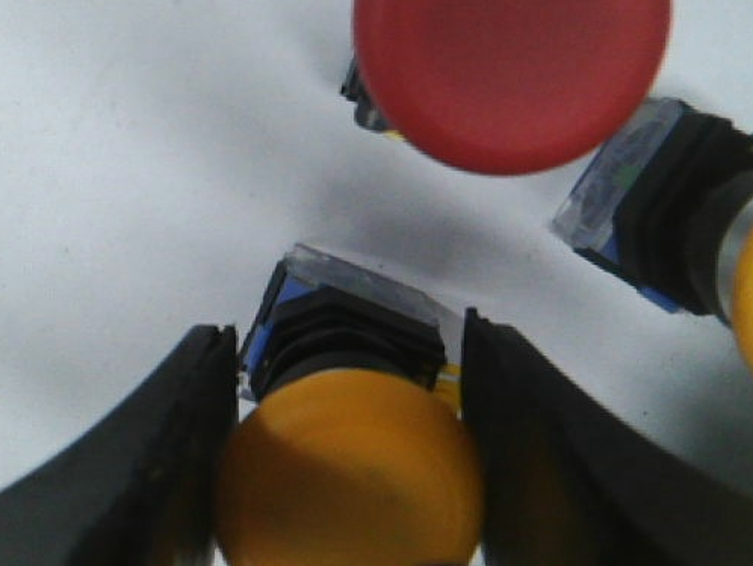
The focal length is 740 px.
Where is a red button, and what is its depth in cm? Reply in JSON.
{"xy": [513, 8], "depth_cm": 8.8}
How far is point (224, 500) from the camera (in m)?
0.100
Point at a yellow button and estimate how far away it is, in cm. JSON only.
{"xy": [348, 489], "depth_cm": 9.8}
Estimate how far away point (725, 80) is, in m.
0.167
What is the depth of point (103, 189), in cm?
16.7
